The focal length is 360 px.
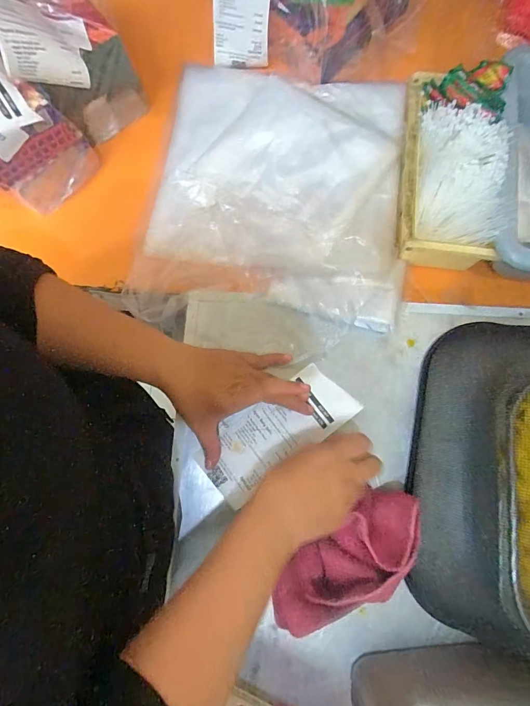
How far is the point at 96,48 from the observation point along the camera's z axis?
421 mm

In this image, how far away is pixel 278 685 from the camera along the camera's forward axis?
37.5 cm

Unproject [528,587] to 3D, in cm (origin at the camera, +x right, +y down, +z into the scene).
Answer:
(25.3, 22.6, 34.9)

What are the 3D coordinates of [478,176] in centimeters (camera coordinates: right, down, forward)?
(23.4, -19.3, 39.8)

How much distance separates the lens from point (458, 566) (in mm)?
378

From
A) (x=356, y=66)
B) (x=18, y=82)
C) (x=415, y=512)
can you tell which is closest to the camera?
(x=415, y=512)

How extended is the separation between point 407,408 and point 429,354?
0.070m

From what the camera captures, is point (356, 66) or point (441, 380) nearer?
point (441, 380)

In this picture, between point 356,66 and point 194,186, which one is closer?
point 194,186

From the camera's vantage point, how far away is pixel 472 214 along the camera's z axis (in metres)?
0.402

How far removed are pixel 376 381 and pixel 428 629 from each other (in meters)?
0.264

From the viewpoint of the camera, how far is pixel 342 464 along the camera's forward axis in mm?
335

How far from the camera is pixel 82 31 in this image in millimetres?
411

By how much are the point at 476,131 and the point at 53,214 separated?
0.529m

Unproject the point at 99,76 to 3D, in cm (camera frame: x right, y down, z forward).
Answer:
(-20.1, -33.6, 44.0)

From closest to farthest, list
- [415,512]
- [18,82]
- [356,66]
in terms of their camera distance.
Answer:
[415,512], [18,82], [356,66]

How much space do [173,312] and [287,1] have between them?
0.428m

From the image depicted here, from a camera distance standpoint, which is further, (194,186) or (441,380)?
(194,186)

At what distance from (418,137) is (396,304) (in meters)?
0.194

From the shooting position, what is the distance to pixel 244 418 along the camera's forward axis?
1.386 ft

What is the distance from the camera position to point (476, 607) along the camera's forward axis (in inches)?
14.28

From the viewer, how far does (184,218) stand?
0.459m

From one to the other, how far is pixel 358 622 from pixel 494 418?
0.861ft
